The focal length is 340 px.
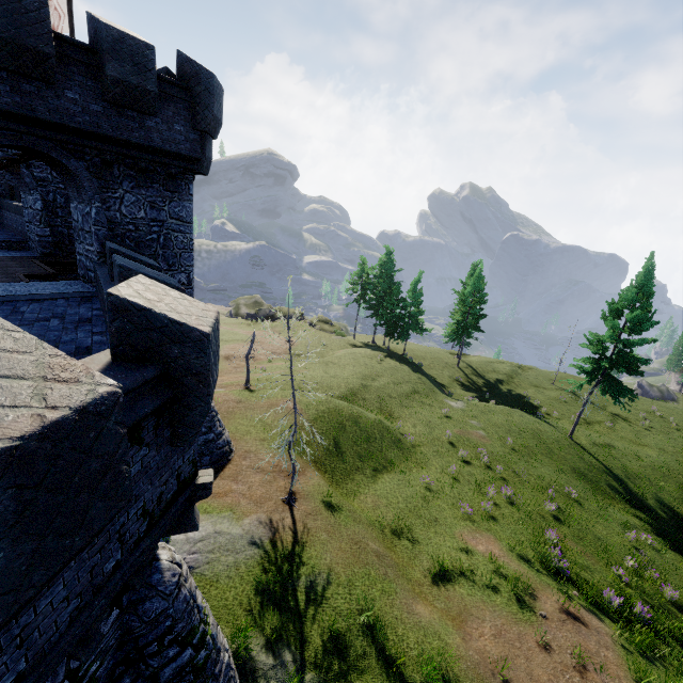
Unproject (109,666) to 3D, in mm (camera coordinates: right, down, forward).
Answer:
(-3709, 5193, 5457)

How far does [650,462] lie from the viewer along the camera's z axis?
28406 millimetres

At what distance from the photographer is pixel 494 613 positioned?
12008 mm

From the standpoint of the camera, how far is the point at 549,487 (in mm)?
21531

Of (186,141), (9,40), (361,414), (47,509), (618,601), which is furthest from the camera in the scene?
(361,414)

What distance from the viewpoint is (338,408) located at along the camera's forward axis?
2266cm

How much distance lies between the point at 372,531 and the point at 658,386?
79.7 meters

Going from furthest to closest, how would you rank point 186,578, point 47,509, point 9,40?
point 9,40 → point 186,578 → point 47,509

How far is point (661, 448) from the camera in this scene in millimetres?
31047

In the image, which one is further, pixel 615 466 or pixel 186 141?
pixel 615 466

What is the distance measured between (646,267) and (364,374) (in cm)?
2295

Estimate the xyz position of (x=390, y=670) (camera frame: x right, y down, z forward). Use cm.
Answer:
(136, 921, 955)

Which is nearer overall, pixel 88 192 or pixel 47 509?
pixel 47 509

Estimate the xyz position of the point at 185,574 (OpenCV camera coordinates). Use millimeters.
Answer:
(-3060, 4564, 6684)

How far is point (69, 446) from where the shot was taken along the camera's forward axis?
257 cm

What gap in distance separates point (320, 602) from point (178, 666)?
18.1ft

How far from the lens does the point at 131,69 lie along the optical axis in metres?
9.93

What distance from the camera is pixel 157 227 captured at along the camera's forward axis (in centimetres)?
1261

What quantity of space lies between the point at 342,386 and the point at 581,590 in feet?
63.7

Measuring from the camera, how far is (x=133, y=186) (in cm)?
1166

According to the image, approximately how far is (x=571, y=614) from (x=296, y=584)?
10.1 metres

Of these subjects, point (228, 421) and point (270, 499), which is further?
point (228, 421)

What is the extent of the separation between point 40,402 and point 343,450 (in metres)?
18.4
